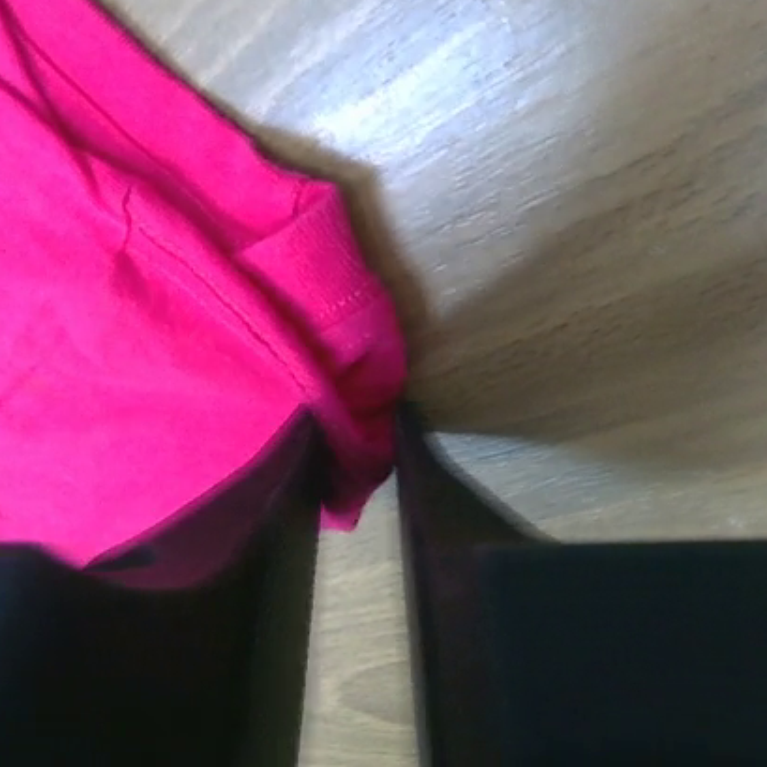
Find the left/right offset of the pink cloth at pixel [62, 302] relative to the tips of the gripper. I need it in centimetres.

6.8 to the left

What's the depth to the pink cloth at pixel [62, 302]? I need it in centimetres. Just the number.

16.9

